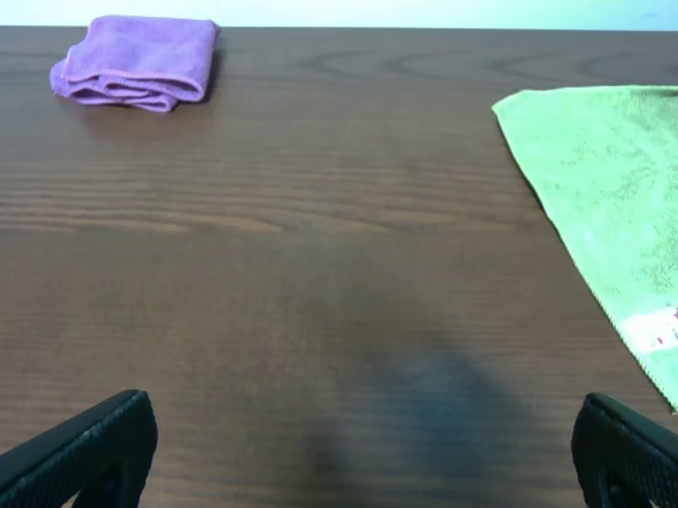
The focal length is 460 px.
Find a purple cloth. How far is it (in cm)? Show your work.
Position in the image: (136, 65)
Edge pixels: (63, 59), (210, 67)
Size in pixels = √((210 - 63)² + (67 - 59)²) = 147 px
Actual size ≈ 12.7 cm
Distance from the camera = focal length × actual size / size in pixels = 460 × 12.7 / 147 = 39.7 cm
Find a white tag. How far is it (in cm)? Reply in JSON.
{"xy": [665, 329], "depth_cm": 26.2}
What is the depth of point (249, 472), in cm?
20.7
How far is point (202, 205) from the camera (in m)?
0.33
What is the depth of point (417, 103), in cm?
42.9
